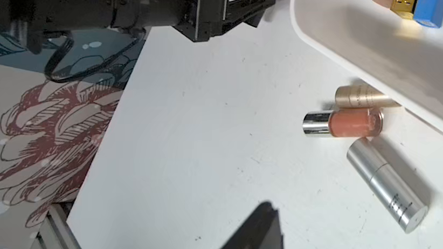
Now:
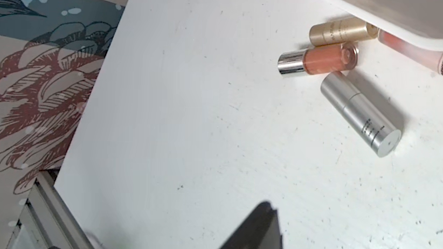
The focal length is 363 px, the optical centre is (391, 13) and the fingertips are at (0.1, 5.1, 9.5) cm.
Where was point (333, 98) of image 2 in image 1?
[359, 166]
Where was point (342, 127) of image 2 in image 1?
[367, 195]
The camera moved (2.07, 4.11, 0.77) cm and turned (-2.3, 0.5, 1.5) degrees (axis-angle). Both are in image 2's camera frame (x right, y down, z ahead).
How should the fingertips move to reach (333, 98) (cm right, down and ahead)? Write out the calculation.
Same point in image 1: (359, 166)
Lens distortion: small, but non-square pixels can throw off triangulation
Depth ≈ 28.6 cm
Right of the camera ≈ -4.6 cm
Down from the camera ≈ 6.3 cm
From the fingertips = (right, down, depth) − fingertips = (-4.6, 6.3, 28.6) − (0.1, 5.1, 9.5) = (-4.7, 1.2, 19.1) cm
Between the fingers? no
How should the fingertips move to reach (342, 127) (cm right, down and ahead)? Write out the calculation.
Same point in image 1: (367, 195)
Lens distortion: small, but non-square pixels can throw off triangulation
Depth ≈ 29.9 cm
Right of the camera ≈ -4.0 cm
Down from the camera ≈ 8.8 cm
From the fingertips = (right, down, depth) − fingertips = (-4.0, 8.8, 29.9) − (0.1, 5.1, 9.5) = (-4.1, 3.7, 20.4) cm
Between the fingers? no
